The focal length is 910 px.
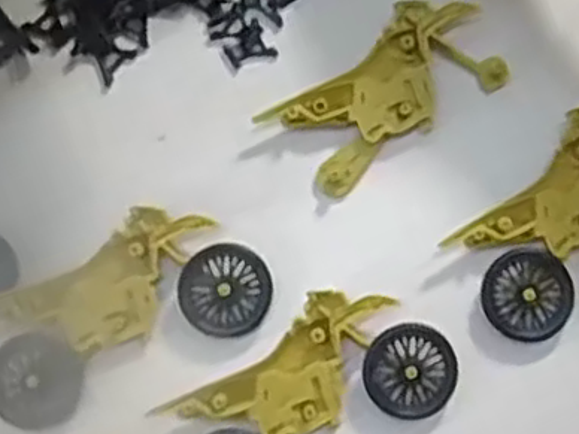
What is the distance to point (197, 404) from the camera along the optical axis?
1.226 ft

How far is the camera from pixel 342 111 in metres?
0.392

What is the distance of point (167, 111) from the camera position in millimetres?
407

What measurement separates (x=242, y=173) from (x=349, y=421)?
115 millimetres

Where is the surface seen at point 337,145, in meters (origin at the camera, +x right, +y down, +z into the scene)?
(0.021, -0.032, 0.402)

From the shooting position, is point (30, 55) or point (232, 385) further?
point (30, 55)

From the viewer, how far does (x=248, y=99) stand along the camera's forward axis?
1.333ft

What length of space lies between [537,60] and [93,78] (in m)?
0.198

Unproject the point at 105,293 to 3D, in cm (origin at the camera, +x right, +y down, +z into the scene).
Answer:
(-7.6, 3.1, 38.6)

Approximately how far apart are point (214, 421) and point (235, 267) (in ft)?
0.205

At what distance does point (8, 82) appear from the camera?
0.412 m

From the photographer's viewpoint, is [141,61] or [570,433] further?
[141,61]

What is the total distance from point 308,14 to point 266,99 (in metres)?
0.044

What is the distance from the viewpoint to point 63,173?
403mm

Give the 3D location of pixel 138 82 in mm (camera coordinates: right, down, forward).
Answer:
(-67, -60, 409)

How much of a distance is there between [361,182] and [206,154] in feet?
0.227

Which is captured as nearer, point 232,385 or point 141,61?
point 232,385

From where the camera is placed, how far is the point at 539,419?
1.225 feet

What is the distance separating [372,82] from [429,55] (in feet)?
0.092

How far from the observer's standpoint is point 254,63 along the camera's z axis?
0.409 metres

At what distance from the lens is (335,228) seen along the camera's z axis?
392 millimetres
